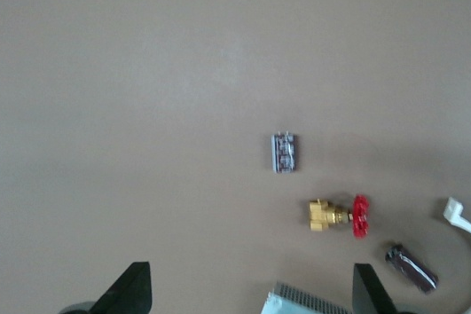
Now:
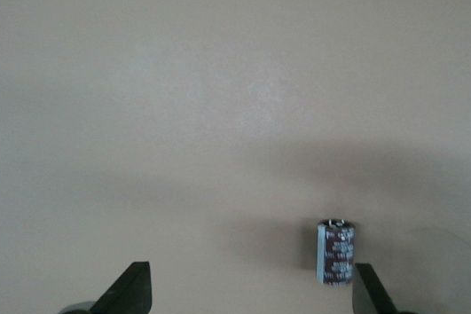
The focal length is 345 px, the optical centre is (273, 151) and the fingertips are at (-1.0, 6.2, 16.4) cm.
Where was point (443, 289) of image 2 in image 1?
[358, 174]
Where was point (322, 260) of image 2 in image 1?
[274, 158]
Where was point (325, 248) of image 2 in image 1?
[275, 148]
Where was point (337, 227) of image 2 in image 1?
[284, 135]
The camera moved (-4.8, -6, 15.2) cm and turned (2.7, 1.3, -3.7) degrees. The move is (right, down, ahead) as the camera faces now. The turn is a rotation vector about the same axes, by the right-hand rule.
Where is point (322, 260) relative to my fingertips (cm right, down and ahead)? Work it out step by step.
Same point in image 1: (274, 158)
Lens distortion: small
With the camera's turn undone = (274, 158) rotated by (-2.7, -1.3, 3.7) degrees = (265, 174)
Parallax in y = 174 − 260 = -86 px
Pixels from centre = 174 − 151 = 23 px
Depth = (focal length × move down − pixels from centre × move ahead) ÷ parallax = (345 × (-6) − 23 × 15.2) ÷ (-86) = (-2070 − 349.6) ÷ (-86) = -2419.6 ÷ (-86) = 28.1 cm
Right of the camera = (x − centre x) × depth ÷ focal length = (322 − 273) × 28.1 ÷ 345 = 4.0 cm
Down from the camera = (y − centre y) × depth ÷ focal length = (260 − 151) × 28.1 ÷ 345 = 8.9 cm
Offset = (right, down, depth) − fingertips = (4.0, 8.9, 28.1) − (-1.0, 6.2, 16.4) = (5.0, 2.7, 11.7) cm
Would closing now pinch that exact spot? no
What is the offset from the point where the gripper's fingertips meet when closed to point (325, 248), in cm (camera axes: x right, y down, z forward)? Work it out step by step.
Same point in image 1: (275, 148)
Lens distortion: small
With the camera's turn undone = (275, 148) rotated by (-2.7, -1.3, 3.7) degrees = (267, 164)
Parallax in y = 164 − 248 = -84 px
Pixels from centre = 164 − 151 = 13 px
Depth = (focal length × move down − pixels from centre × move ahead) ÷ parallax = (345 × (-6) − 13 × 15.2) ÷ (-84) = (-2070 − 197.6) ÷ (-84) = -2267.6 ÷ (-84) = 27.0 cm
Right of the camera = (x − centre x) × depth ÷ focal length = (325 − 273) × 27.0 ÷ 345 = 4.1 cm
Down from the camera = (y − centre y) × depth ÷ focal length = (248 − 151) × 27.0 ÷ 345 = 7.6 cm
Offset = (right, down, depth) − fingertips = (4.1, 7.6, 27.0) − (-1.0, 6.2, 16.4) = (5.1, 1.4, 10.6) cm
Would closing now pinch that exact spot? no
